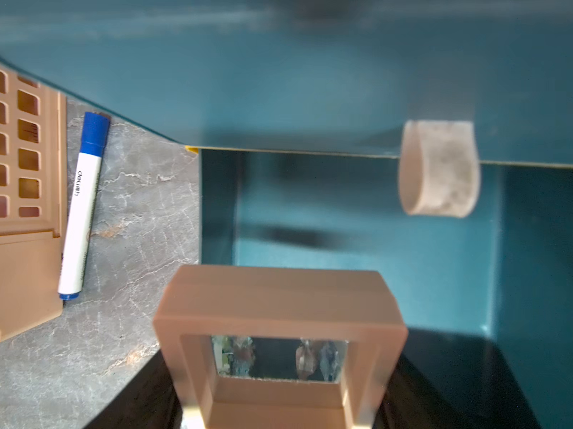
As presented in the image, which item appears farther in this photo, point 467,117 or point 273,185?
point 273,185

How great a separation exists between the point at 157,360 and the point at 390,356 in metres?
0.066

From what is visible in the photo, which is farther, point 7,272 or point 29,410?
point 29,410

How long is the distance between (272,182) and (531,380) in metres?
0.184

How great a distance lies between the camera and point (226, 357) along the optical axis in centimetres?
9.3

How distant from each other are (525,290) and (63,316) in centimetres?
34.2

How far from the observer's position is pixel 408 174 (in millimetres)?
65

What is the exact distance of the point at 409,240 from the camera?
17.1 centimetres

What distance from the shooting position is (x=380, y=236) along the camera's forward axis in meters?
0.173

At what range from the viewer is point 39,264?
0.181 m

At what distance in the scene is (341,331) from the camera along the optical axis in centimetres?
6.3

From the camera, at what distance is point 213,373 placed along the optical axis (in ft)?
0.251

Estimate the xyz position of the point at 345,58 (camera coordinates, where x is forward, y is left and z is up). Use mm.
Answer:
(47, -11, 28)

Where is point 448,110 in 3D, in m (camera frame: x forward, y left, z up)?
(0.063, -0.041, 0.025)

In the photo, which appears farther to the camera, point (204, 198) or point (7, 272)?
point (7, 272)

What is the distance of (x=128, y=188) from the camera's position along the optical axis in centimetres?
19.8

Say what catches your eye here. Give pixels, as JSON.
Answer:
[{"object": "pinkish-beige brooch box", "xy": [279, 296]}]

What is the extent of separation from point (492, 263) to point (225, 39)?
202mm
